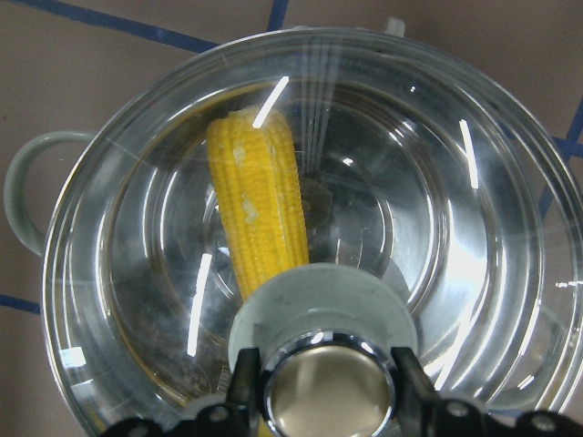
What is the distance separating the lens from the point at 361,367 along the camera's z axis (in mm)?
128

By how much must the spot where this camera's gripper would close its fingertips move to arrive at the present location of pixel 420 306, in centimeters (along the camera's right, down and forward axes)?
(7.2, 0.0, 12.0)

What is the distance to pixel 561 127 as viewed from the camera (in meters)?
0.325

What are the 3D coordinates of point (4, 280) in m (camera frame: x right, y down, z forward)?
(-0.244, 0.053, 0.355)

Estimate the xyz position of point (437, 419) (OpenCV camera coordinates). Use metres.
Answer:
(0.037, 0.051, 0.108)

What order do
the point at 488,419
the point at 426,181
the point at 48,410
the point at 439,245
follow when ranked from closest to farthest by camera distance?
the point at 488,419 < the point at 426,181 < the point at 439,245 < the point at 48,410

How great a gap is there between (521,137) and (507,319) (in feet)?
0.309

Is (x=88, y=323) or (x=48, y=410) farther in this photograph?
(x=48, y=410)

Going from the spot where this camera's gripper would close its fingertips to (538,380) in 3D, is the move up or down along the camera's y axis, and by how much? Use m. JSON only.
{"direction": "down", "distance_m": 0.027}

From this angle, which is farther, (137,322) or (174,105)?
(137,322)

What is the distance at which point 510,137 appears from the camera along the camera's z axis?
0.185 meters

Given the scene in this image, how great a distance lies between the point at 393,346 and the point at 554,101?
271 mm

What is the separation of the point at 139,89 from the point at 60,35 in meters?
0.067

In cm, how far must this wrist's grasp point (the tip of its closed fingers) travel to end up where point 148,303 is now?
11.2

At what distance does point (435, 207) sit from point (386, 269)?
0.070 meters

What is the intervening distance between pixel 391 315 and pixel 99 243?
0.135 meters

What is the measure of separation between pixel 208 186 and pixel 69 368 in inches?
4.52

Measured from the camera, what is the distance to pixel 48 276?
180 millimetres

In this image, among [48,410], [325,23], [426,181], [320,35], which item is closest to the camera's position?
[320,35]

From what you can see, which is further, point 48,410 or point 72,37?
point 48,410

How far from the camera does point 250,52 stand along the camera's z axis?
17.7 cm

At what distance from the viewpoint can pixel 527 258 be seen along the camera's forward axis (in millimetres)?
207

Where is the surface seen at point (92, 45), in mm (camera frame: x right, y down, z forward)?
(-147, -127, 310)

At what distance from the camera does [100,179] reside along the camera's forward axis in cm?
18.4

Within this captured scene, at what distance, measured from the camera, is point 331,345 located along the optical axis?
127 millimetres

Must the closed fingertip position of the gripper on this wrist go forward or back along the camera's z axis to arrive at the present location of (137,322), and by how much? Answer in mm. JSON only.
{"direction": "forward", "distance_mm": 59}

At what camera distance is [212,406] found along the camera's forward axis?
0.368 ft
